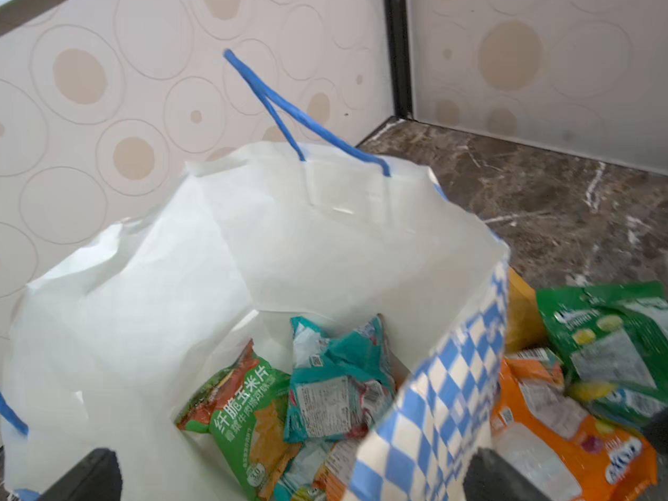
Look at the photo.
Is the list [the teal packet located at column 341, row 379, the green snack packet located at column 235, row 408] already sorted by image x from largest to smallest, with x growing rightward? Yes
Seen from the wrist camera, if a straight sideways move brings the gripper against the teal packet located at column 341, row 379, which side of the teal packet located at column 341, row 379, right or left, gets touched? Left
